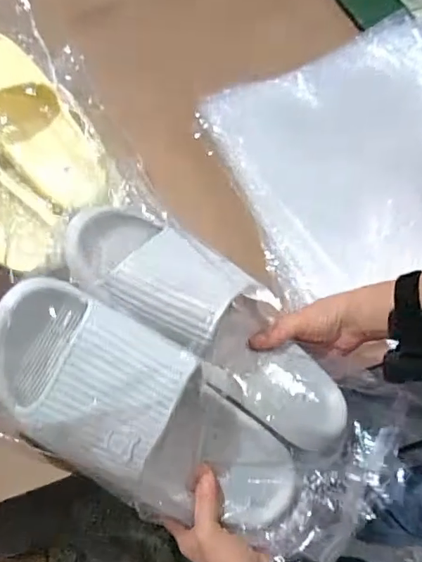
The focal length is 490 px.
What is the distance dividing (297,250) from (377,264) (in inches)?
3.75

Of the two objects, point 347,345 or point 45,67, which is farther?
point 45,67

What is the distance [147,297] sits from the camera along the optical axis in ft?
1.254

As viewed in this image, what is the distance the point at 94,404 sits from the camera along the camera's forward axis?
1.069ft

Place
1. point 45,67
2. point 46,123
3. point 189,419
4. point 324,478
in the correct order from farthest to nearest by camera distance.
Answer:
point 45,67, point 46,123, point 324,478, point 189,419

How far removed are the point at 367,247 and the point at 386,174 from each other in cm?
10.3

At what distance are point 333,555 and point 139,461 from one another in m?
0.187

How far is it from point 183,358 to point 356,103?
523mm

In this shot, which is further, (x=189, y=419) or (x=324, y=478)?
(x=324, y=478)

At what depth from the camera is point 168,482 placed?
36.8 centimetres

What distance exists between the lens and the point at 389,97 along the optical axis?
0.741 metres

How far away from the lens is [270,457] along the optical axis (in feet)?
1.320

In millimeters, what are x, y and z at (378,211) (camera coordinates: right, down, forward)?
(200, -69, 655)

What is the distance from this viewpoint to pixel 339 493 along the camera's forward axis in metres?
0.432

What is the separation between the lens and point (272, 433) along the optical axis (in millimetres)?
406

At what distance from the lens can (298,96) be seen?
741 millimetres

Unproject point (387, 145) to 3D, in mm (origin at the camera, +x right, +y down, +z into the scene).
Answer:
(219, -152, 700)

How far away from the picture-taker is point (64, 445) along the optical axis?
0.337 meters

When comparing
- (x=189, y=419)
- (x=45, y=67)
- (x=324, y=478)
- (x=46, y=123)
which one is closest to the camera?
(x=189, y=419)

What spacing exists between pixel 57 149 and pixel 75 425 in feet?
1.379

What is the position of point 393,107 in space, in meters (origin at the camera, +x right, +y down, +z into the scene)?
(0.231, -0.203, 0.730)

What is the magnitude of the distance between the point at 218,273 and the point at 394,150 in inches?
15.19
